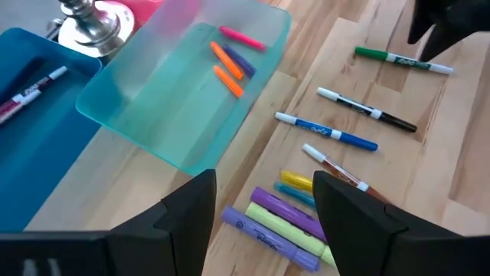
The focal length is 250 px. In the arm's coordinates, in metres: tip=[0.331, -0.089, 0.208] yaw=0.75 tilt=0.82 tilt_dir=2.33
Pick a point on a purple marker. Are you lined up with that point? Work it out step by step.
Purple marker: at (233, 218)
Spot straight below the gripper: (257, 233)
Gap right in the picture: about -0.027 m
Gap up in the picture: about 0.017 m
Picture right, in the arm's axes = (cos(yaw), sin(yaw)) = (cos(0.75), sin(0.75)) = (0.732, 0.682)
Picture up, in the arm's axes = (-sin(yaw), cos(yaw)) = (-0.682, 0.732)
Move = gap right * picture right + gap up * picture up = -0.027 * (0.732, 0.682) + 0.017 * (-0.682, 0.732) = (-0.031, -0.006) m
Goal = tip + move = (0.331, -0.089) + (-0.031, -0.006) = (0.300, -0.095) m
Length of the move = sqrt((-0.031)^2 + (-0.006)^2) = 0.032 m
Lined up (within 0.02 m)? 0.032 >= 0.02, so no
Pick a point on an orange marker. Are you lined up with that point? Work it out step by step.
Orange marker: at (232, 67)
Spot straight below the gripper: (257, 233)
Gap right in the picture: about -0.034 m
Gap up in the picture: about 0.232 m
Picture right, in the arm's axes = (cos(yaw), sin(yaw)) = (cos(0.75), sin(0.75)) = (0.732, 0.682)
Picture up, in the arm's axes = (-sin(yaw), cos(yaw)) = (-0.682, 0.732)
Move = gap right * picture right + gap up * picture up = -0.034 * (0.732, 0.682) + 0.232 * (-0.682, 0.732) = (-0.183, 0.147) m
Goal = tip + move = (0.331, -0.089) + (-0.183, 0.147) = (0.148, 0.058) m
Length of the move = sqrt((-0.183)^2 + 0.147^2) = 0.235 m
Lined up (within 0.02 m)? 0.235 >= 0.02, so no
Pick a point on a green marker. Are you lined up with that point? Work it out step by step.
Green marker: at (375, 54)
Spot straight below the gripper: (257, 233)
Gap right in the picture: about 0.181 m
Gap up in the picture: about 0.250 m
Picture right, in the arm's axes = (cos(yaw), sin(yaw)) = (cos(0.75), sin(0.75)) = (0.732, 0.682)
Picture up, in the arm's axes = (-sin(yaw), cos(yaw)) = (-0.682, 0.732)
Move = gap right * picture right + gap up * picture up = 0.181 * (0.732, 0.682) + 0.250 * (-0.682, 0.732) = (-0.038, 0.306) m
Goal = tip + move = (0.331, -0.089) + (-0.038, 0.306) = (0.293, 0.217) m
Length of the move = sqrt((-0.038)^2 + 0.306^2) = 0.308 m
Lined up (within 0.02 m)? 0.308 >= 0.02, so no
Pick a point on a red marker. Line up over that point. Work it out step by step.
Red marker: at (21, 100)
Spot straight below the gripper: (257, 233)
Gap right in the picture: about -0.355 m
Gap up in the picture: about 0.188 m
Picture right, in the arm's axes = (cos(yaw), sin(yaw)) = (cos(0.75), sin(0.75)) = (0.732, 0.682)
Picture up, in the arm's axes = (-sin(yaw), cos(yaw)) = (-0.682, 0.732)
Move = gap right * picture right + gap up * picture up = -0.355 * (0.732, 0.682) + 0.188 * (-0.682, 0.732) = (-0.388, -0.104) m
Goal = tip + move = (0.331, -0.089) + (-0.388, -0.104) = (-0.057, -0.193) m
Length of the move = sqrt((-0.388)^2 + (-0.104)^2) = 0.402 m
Lined up already (within 0.02 m)? 0.402 >= 0.02, so no
